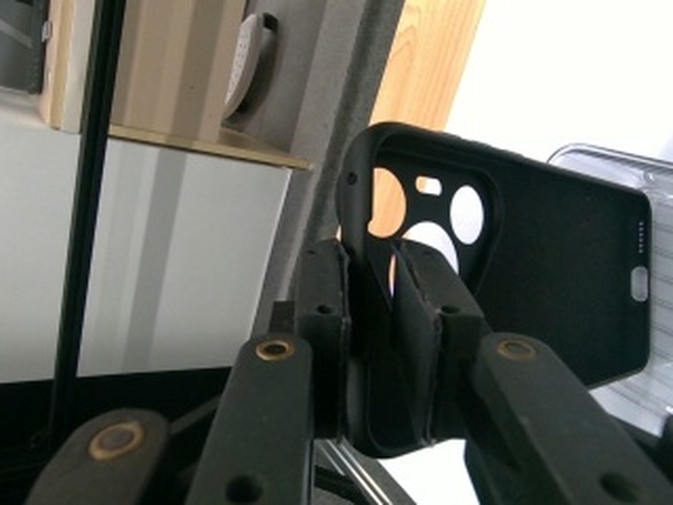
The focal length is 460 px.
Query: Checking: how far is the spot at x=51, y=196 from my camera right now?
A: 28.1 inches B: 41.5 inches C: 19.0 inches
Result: B
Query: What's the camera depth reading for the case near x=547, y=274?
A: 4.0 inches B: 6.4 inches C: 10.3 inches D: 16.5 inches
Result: B
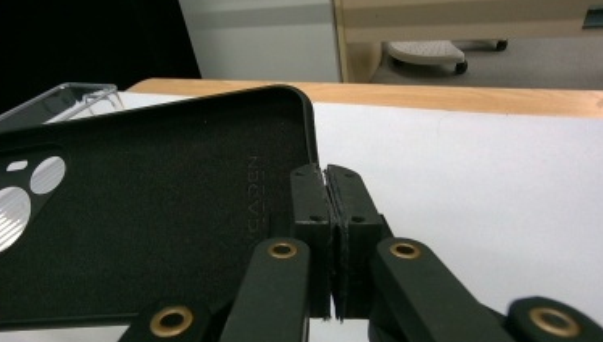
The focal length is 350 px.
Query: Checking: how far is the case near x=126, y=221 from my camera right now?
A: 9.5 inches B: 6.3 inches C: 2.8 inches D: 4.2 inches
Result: D
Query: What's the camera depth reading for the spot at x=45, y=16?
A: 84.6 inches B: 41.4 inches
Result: B
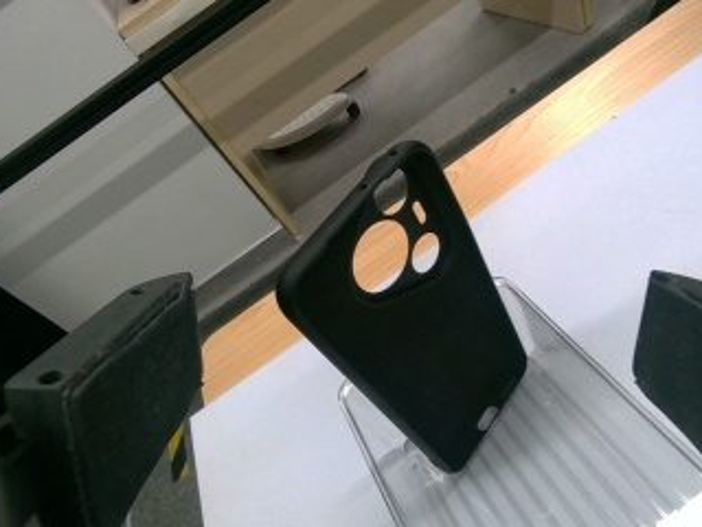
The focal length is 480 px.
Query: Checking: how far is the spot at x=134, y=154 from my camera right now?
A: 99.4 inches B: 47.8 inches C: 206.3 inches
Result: B
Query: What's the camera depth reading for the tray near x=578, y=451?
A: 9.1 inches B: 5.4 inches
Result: A
